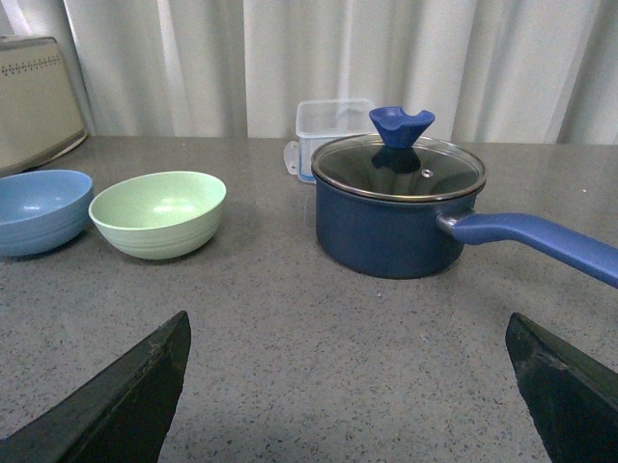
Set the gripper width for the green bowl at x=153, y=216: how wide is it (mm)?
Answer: 123 millimetres
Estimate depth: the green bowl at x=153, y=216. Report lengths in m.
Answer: 0.439 metres
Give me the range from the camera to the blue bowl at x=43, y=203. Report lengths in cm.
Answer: 46.3 centimetres
